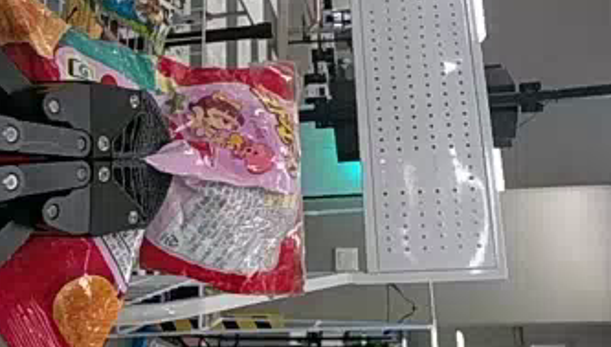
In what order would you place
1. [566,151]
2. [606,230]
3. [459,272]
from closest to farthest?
1. [459,272]
2. [606,230]
3. [566,151]

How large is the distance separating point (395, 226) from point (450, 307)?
1.769m

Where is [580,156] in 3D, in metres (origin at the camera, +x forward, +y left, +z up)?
(2.538, -1.774, 0.108)

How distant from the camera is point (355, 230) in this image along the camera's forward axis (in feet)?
7.265

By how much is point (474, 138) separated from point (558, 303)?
1.915 m

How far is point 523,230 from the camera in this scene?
2088 millimetres

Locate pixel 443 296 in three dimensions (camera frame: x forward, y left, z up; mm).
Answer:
(2106, -720, -642)

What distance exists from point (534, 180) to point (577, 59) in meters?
0.822

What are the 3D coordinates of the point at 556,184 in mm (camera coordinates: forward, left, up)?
(2648, -1682, -72)

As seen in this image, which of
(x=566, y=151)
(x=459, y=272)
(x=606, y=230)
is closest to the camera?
(x=459, y=272)

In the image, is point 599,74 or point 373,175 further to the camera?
point 599,74

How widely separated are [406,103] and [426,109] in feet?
0.100

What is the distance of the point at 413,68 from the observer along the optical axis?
0.600 metres

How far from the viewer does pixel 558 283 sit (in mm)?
2030

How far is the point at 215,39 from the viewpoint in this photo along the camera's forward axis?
1.927m

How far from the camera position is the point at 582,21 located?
2.400 meters

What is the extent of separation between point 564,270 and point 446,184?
1.910 meters

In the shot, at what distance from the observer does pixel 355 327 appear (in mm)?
1887

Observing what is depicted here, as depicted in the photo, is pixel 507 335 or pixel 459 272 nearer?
pixel 459 272

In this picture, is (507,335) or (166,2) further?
(507,335)

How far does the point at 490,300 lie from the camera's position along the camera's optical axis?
206.8 centimetres

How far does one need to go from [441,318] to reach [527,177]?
1.263 meters

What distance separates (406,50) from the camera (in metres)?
0.606
